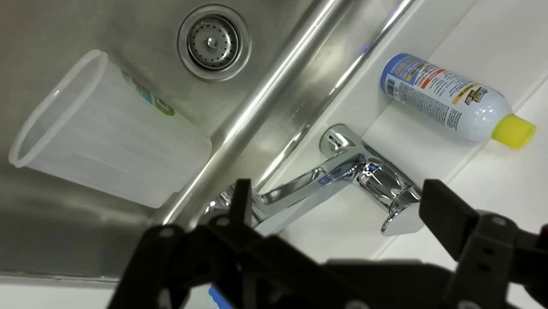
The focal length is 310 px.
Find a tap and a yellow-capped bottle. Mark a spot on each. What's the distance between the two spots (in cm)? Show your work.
Tap: pixel (354, 166), depth ≈ 40.7 cm
Yellow-capped bottle: pixel (461, 103), depth ≈ 37.9 cm
Difference in the image plane ≈ 14.4 cm
Depth difference = 40.7 - 37.9 = 2.8 cm
Distance = √(difference in the image plane² + depth difference²) = √(14.4² + 2.8²) = 14.7 cm
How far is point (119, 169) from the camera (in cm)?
41.1
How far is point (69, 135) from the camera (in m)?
0.352
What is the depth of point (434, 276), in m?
0.090
